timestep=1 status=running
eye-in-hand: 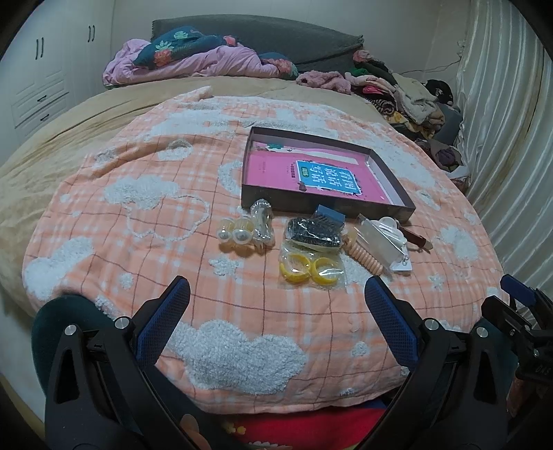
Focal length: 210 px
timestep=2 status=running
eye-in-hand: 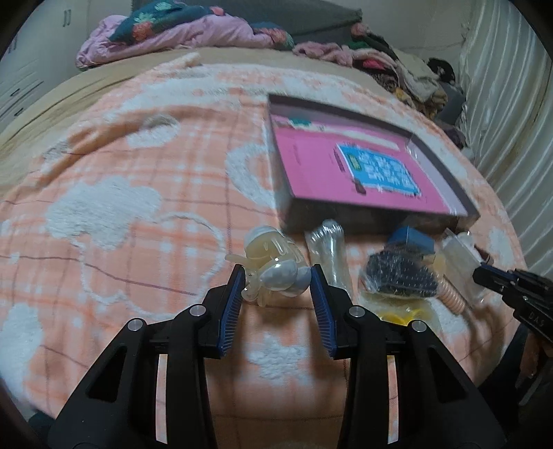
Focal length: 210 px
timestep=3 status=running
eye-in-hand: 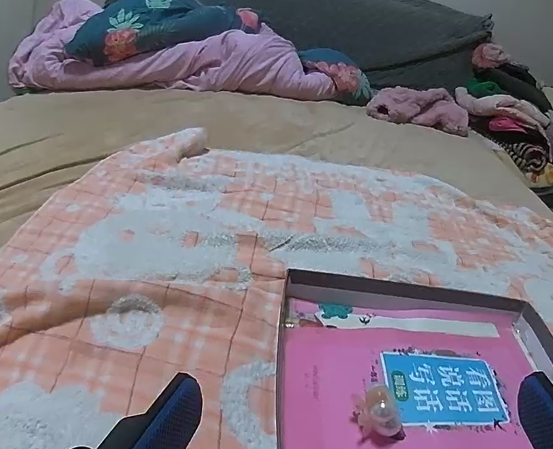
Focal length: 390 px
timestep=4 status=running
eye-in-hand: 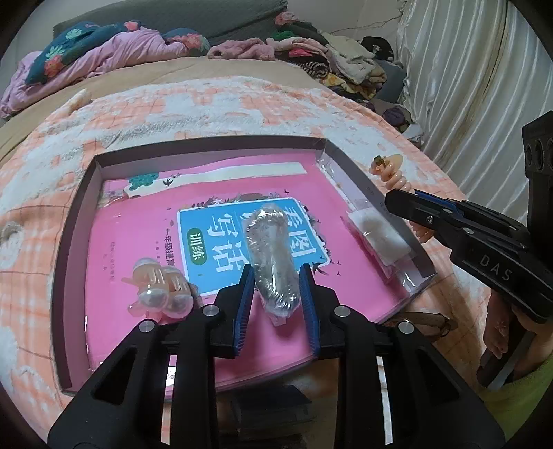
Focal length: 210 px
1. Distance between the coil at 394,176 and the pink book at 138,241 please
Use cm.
Estimated: 21.1 cm.
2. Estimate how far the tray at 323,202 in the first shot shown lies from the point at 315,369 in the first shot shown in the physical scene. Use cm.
roughly 22.1 cm
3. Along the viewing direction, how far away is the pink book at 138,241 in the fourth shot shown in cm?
The depth is 15.4 cm.
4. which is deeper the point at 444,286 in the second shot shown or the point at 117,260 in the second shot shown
The point at 444,286 in the second shot shown is further.
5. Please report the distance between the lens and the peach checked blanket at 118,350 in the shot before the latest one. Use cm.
Its depth is about 32.4 cm.
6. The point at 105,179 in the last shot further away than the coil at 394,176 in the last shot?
yes
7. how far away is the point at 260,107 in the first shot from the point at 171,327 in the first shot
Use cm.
Estimated: 74.3 cm.
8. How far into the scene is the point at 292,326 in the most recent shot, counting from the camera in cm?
13.4 cm.
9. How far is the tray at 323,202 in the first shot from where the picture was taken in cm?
I'd say 30.2 cm.
